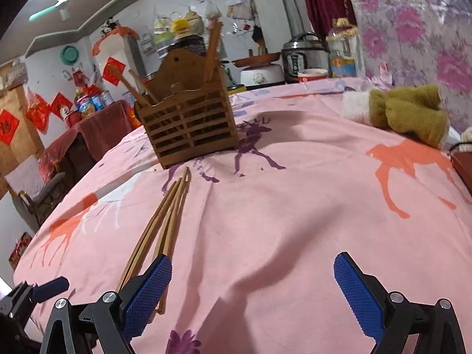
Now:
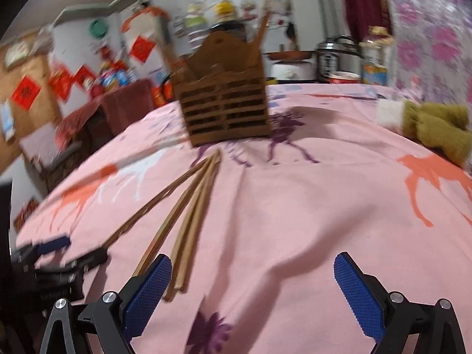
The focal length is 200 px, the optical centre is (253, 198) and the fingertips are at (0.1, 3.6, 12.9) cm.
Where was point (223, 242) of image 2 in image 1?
[191, 261]
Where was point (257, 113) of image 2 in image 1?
[222, 126]
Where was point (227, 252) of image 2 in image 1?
[195, 271]
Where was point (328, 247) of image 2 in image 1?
[294, 255]
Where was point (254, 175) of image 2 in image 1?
[221, 190]
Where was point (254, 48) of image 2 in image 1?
[209, 63]
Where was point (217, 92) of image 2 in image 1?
[179, 111]
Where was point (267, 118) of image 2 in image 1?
[234, 129]
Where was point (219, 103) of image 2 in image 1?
[183, 122]
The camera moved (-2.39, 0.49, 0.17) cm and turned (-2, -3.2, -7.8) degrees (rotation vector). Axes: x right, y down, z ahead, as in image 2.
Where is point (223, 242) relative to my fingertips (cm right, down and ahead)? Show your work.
In image 1: (191, 261)
Lens distortion: too large to triangulate
Depth by eye ~ 15.9 cm
Right of the camera = (x - centre x) * depth / focal length = (223 - 253) * 15.9 / 200 = -2.4 cm
Down from the camera = (y - centre y) * depth / focal length = (242 - 198) * 15.9 / 200 = 3.5 cm
Offset = (right, down, depth) - fingertips = (-2.4, 3.5, 15.9) - (0.1, 3.6, 12.9) = (-2.5, -0.1, 3.0) cm
Between the fingers? no
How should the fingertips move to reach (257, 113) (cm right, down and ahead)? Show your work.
In image 1: (222, 126)
Lens distortion: too large to triangulate
Depth by eye ~ 29.0 cm
Right of the camera ~ 0.7 cm
Down from the camera ~ -13.2 cm
Offset = (right, down, depth) - fingertips = (0.7, -13.2, 29.0) - (0.1, 3.6, 12.9) = (0.6, -16.8, 16.1) cm
Between the fingers? no
